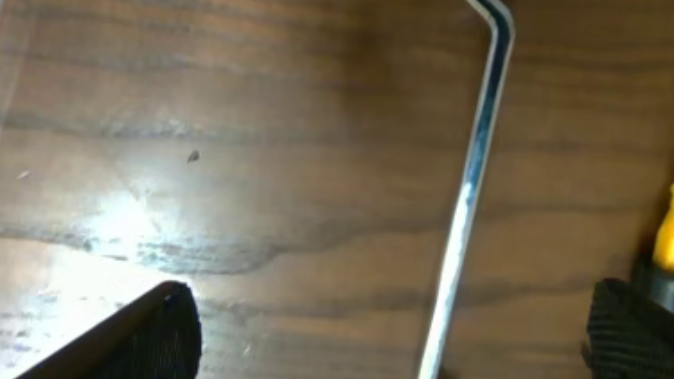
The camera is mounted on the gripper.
Q1. Suppose you drive the end effector forward by 0.13 meters. Would you still come up short of the screwdriver?
A1. no

Q2. Does the screwdriver lie left or right of the jaws?
A2. Right.

